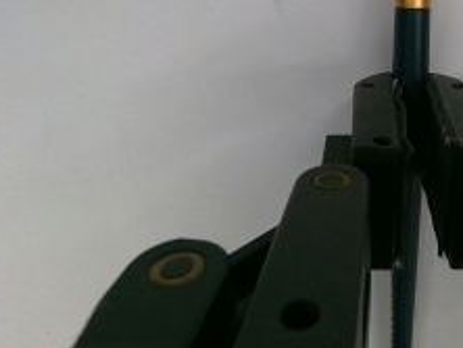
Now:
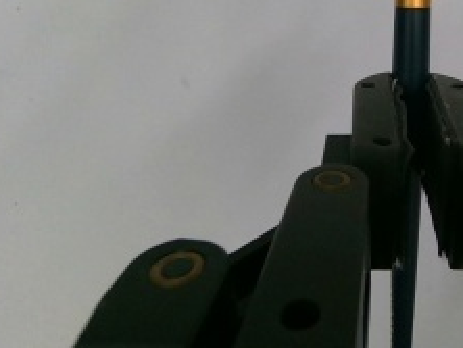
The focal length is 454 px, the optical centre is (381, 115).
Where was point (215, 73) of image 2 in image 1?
[339, 4]
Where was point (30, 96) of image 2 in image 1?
out of view
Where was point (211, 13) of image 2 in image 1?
out of view
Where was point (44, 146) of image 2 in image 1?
[7, 13]
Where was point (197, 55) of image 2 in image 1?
out of view
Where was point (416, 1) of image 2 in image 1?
moved
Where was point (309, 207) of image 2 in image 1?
on the gripper
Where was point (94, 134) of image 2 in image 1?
[103, 24]
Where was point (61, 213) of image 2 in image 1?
[4, 127]
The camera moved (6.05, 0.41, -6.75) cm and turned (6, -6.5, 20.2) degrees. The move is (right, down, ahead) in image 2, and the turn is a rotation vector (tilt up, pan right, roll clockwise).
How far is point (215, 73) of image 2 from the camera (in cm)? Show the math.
In image 1: (339, 4)
Lens distortion: small
Corrected for the turn = (339, 4) rotated by (-6, 6.5, -20.2) degrees = (363, 65)
Parallax in x = 363 − 215 = 148 px
Pixels from centre = 363 − 381 = -18 px
Depth = (focal length × move right − pixels from centre × move ahead) / parallax = (454 × 6.05 − (-18) × (-6.75)) / 148 = (2746.7 − 121.5) / 148 = 2625.2 / 148 = 17.7 cm
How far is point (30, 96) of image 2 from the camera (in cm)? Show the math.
In image 1: out of view, so can't triangulate
Depth ≈ 17.8 cm
